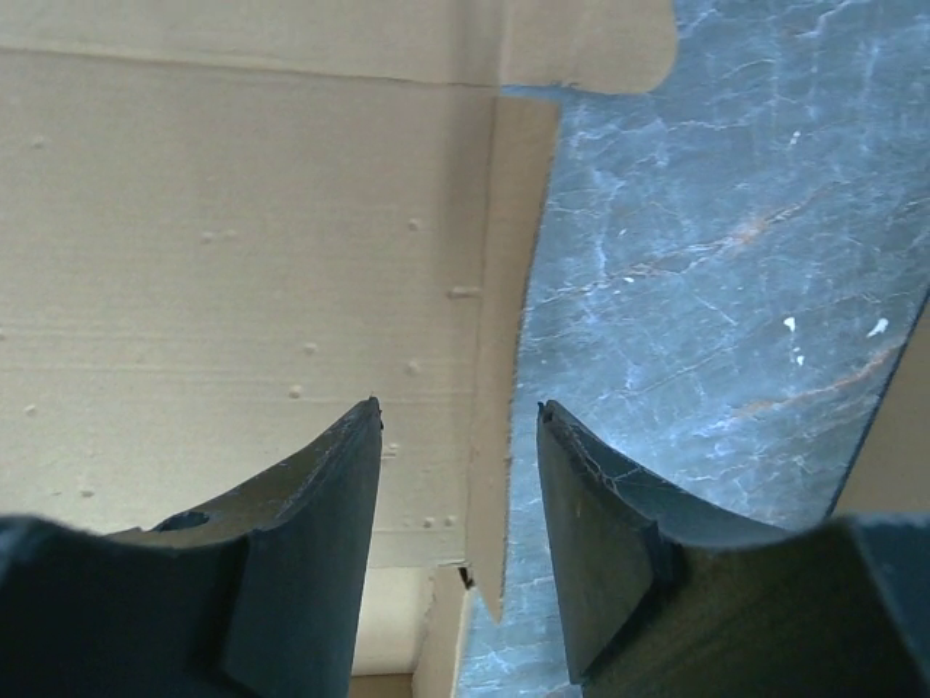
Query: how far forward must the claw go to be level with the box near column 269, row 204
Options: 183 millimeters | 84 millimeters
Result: 84 millimeters
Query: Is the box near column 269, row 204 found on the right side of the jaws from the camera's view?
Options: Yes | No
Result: No
